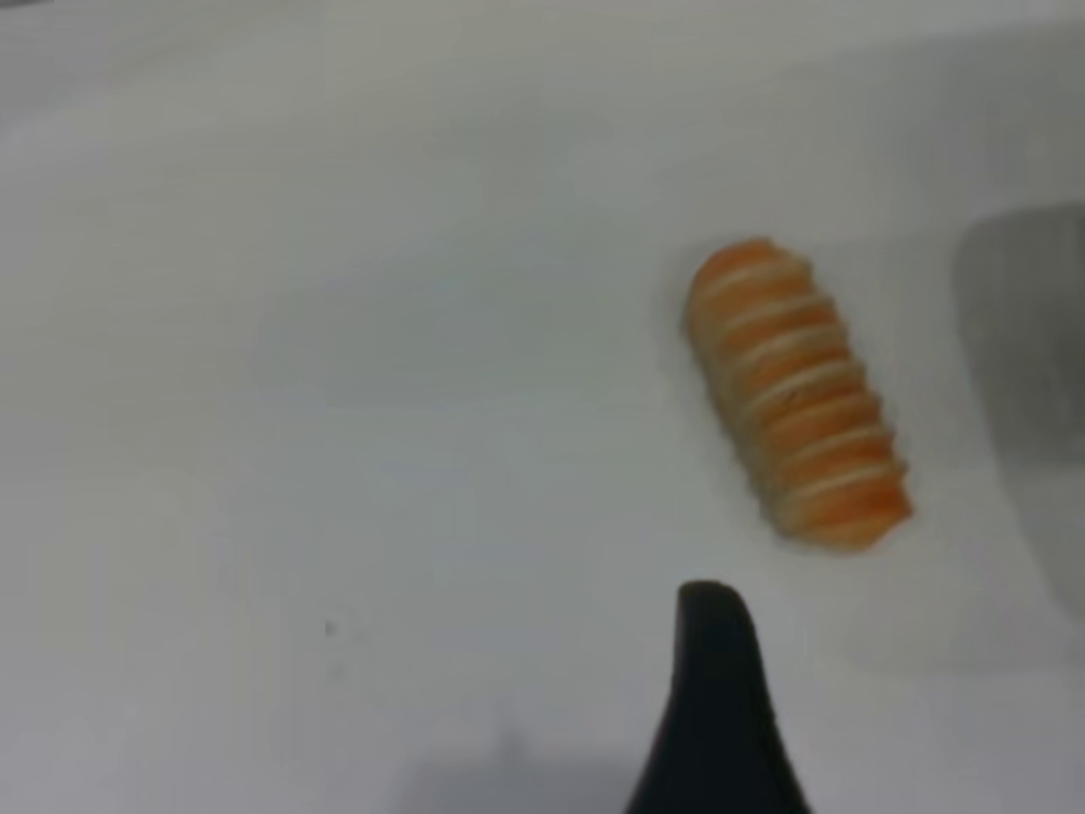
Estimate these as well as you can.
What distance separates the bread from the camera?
44.1 cm
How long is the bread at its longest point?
14.6 cm
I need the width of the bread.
6.2 cm
